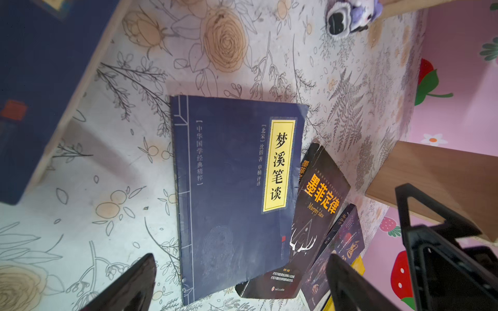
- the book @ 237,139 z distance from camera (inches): 5.8
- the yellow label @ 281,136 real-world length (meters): 0.091
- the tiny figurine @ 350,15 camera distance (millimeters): 170
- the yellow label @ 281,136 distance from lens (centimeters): 17.3
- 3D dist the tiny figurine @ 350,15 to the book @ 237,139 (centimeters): 16.2
